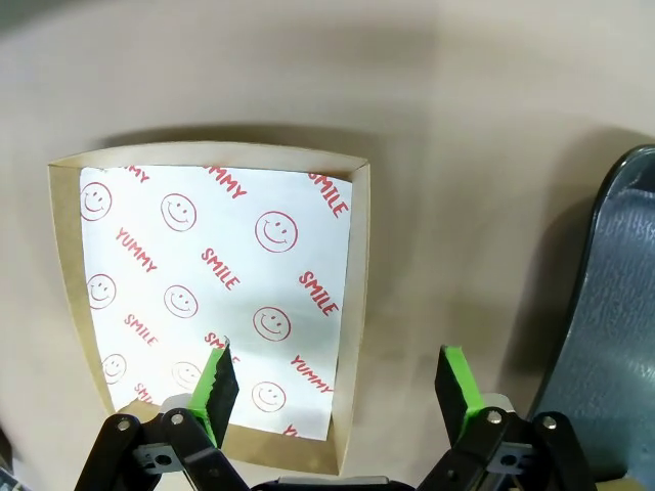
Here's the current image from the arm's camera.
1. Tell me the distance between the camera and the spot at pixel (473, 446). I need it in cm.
7.6 cm
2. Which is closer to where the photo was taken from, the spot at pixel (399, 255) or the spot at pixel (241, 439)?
the spot at pixel (399, 255)
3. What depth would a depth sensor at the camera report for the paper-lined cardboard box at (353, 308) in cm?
14.6 cm
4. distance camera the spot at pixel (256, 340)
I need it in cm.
17.1 cm
